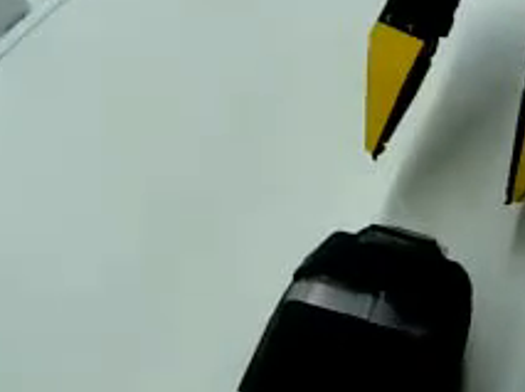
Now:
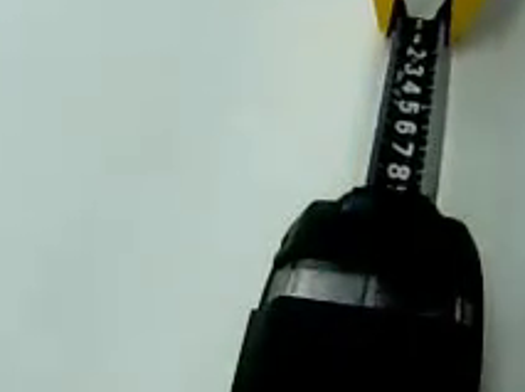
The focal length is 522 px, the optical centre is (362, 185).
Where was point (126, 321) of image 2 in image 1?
[164, 324]
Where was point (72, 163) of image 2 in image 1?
[137, 181]
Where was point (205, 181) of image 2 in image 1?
[255, 213]
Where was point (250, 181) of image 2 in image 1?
[295, 219]
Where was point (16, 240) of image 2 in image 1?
[74, 238]
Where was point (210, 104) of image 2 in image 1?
[269, 147]
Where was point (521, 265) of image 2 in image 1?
out of view
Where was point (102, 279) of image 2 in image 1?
[148, 284]
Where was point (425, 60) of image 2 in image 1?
moved
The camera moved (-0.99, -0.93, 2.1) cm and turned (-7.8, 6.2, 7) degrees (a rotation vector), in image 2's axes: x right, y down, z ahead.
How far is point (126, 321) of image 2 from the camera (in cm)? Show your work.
Match in image 1: (164, 324)
Lens distortion: too large to triangulate
Depth by eye ~ 17.6 cm
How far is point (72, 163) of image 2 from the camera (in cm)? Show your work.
Match in image 1: (137, 181)
Lens distortion: too large to triangulate
Depth by eye ~ 20.9 cm
